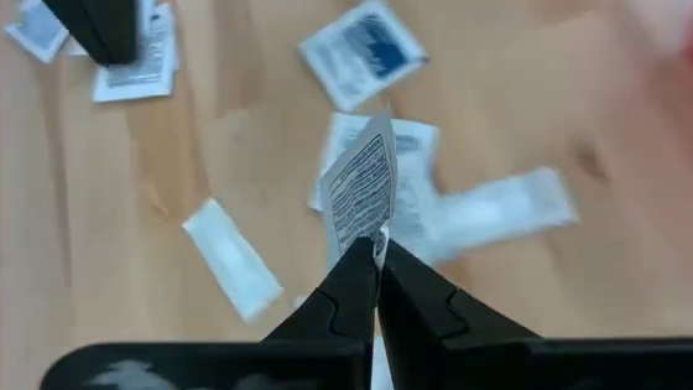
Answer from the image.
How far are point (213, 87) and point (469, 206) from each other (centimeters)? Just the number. 14.9
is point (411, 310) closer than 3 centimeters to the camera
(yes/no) No
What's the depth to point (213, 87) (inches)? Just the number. 8.7
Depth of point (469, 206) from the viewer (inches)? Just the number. 6.9
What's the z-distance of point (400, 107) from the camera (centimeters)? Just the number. 19.5
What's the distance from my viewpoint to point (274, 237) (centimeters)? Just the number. 19.2
